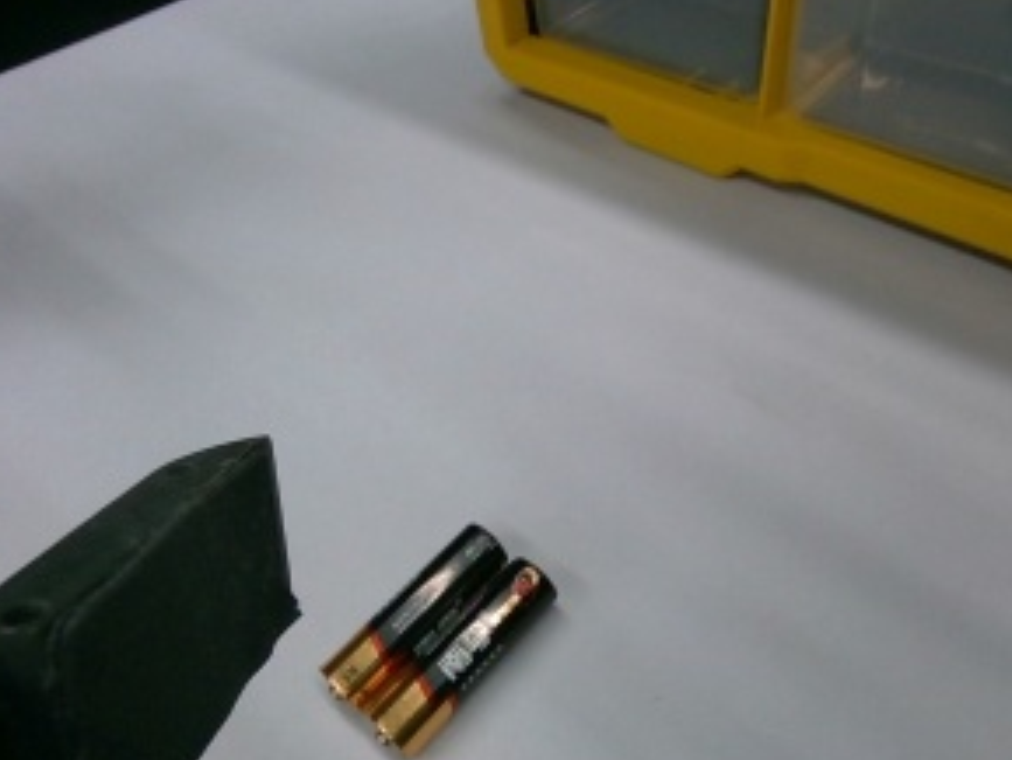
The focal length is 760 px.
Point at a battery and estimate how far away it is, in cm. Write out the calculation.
Position in the image: (520, 590)
Edge pixels: (389, 744), (537, 571)
Size in the image = sqrt((537 - 389)^2 + (744 - 571)^2) = 228 px
Actual size: about 4.8 cm
Depth = focal length * actual size / size in the image = 760 * 4.8 / 228 = 16.0 cm
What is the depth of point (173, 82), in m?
0.384
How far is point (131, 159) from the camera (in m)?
0.337
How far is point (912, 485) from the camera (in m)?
0.196
